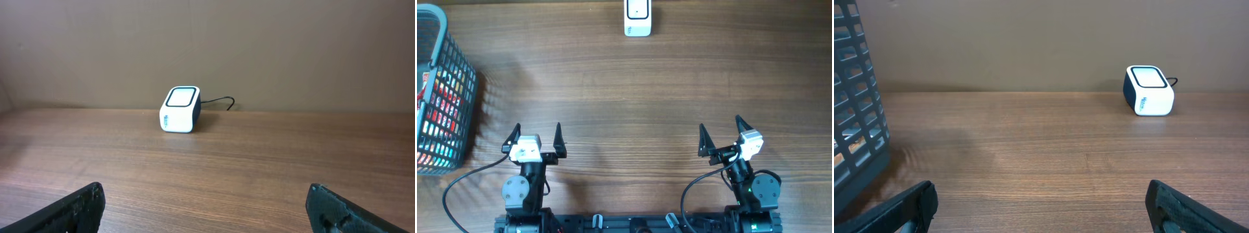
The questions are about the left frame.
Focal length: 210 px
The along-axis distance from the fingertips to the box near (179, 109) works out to 0.412 meters.
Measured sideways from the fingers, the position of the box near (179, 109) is 0.066 meters to the left.
